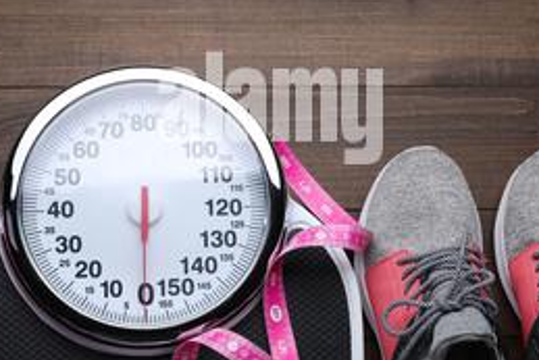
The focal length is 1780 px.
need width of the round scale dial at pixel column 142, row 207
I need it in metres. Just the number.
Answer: 0.20
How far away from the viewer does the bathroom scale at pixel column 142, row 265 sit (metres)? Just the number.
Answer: 1.27
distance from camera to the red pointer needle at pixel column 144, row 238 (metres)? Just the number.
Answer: 1.27
